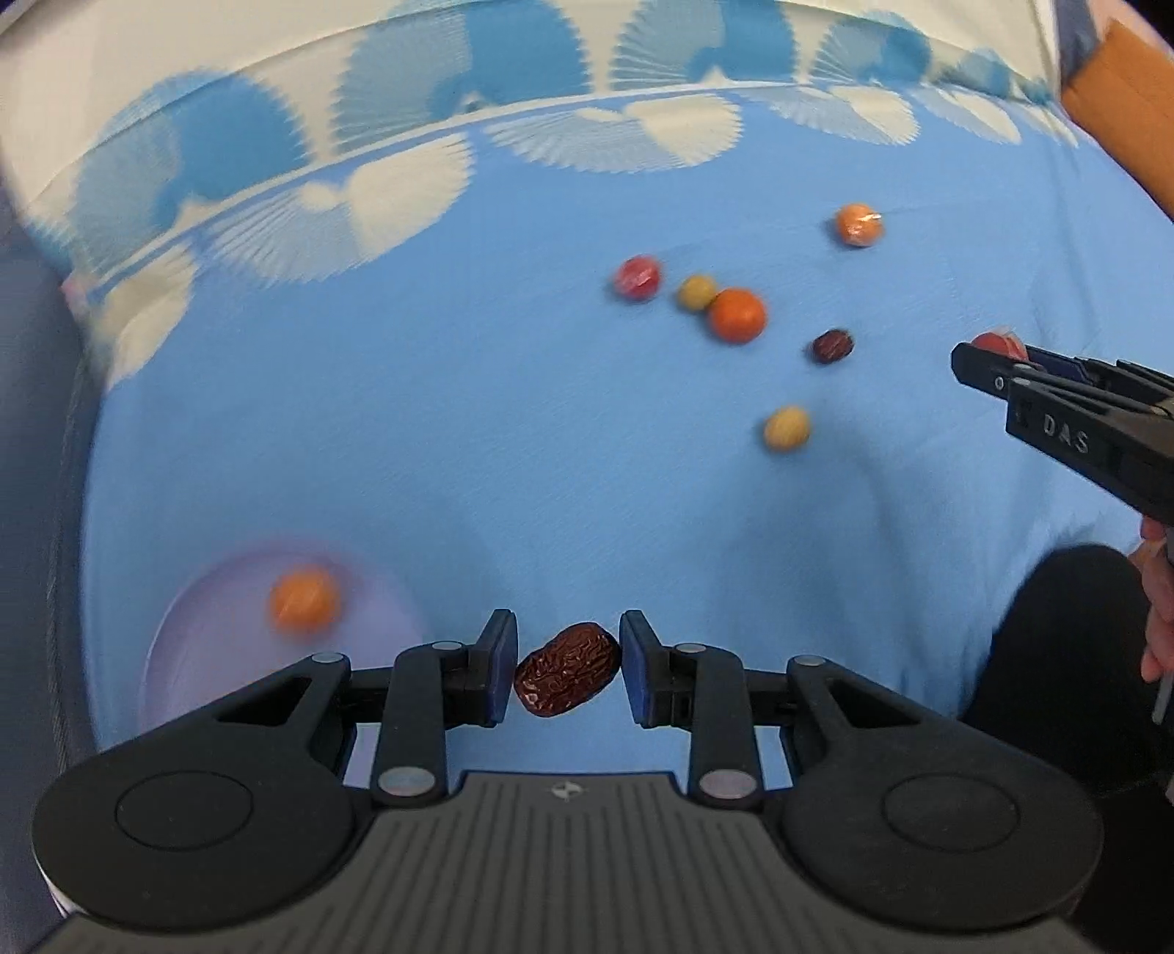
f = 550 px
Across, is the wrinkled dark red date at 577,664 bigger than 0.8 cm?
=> Yes.
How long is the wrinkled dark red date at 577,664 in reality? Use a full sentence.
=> Measured end to end, the wrinkled dark red date at 577,664 is approximately 3.0 cm.
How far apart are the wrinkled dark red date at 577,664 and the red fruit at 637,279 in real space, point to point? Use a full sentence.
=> A straight line from the wrinkled dark red date at 577,664 to the red fruit at 637,279 would be 28.7 cm long.
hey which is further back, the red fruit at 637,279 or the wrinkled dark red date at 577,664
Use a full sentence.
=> In this photo, of the red fruit at 637,279 and the wrinkled dark red date at 577,664, the more distant one is the red fruit.
